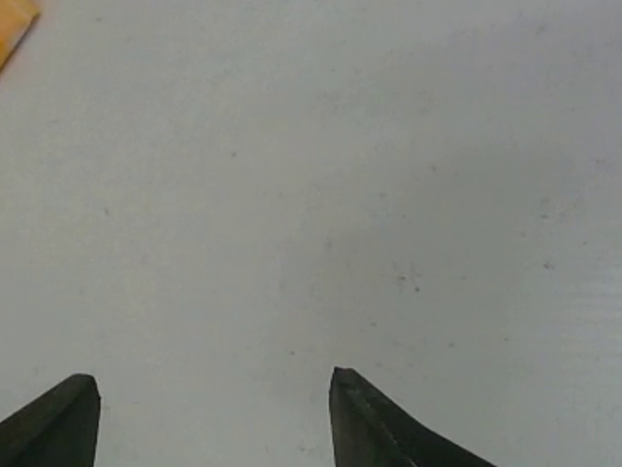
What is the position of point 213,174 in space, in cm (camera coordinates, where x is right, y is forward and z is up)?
(-4.5, 31.2, 2.7)

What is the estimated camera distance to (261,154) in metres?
0.303

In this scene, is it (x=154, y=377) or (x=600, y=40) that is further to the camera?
(x=154, y=377)

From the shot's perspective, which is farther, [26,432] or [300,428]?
[300,428]

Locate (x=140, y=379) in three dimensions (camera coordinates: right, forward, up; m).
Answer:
(-0.078, 0.299, -0.067)

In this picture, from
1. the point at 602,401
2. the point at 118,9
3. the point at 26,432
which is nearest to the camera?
the point at 26,432

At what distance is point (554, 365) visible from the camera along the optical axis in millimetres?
222

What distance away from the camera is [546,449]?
216 mm

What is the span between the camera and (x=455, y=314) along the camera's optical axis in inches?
9.52

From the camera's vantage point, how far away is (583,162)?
0.237 metres

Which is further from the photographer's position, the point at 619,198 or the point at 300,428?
the point at 300,428

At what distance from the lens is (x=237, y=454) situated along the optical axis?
0.265m

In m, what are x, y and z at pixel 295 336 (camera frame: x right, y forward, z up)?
(-0.006, 0.269, -0.041)

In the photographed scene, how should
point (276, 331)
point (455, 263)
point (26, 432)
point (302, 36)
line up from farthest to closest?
1. point (302, 36)
2. point (276, 331)
3. point (455, 263)
4. point (26, 432)

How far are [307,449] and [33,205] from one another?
22.0 centimetres

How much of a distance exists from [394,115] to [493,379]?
0.362ft

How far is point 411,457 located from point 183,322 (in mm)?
214

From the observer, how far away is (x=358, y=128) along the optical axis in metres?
0.283

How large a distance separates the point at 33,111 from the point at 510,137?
28.1cm

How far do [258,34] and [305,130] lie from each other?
61mm

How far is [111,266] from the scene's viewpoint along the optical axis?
32.5cm

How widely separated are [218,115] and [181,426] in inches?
5.72

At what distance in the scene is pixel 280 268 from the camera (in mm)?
281
